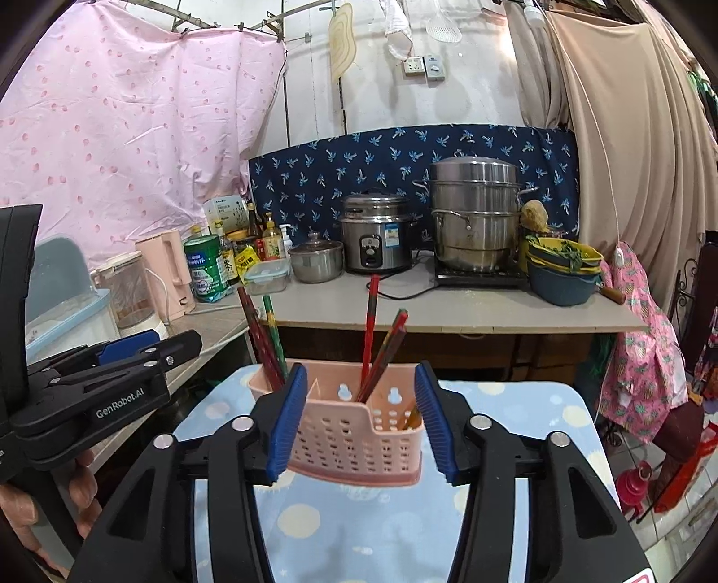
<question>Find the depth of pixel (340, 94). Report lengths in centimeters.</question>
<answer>Approx. 101.1 cm</answer>
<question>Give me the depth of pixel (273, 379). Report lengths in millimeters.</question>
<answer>Approx. 310 mm</answer>
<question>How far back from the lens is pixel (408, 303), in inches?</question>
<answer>Approx. 27.5 in</answer>
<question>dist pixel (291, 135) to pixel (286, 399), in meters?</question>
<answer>Approx. 1.366 m</answer>
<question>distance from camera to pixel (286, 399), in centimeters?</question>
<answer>Approx. 9.3 cm</answer>
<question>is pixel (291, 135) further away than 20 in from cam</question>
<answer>Yes</answer>
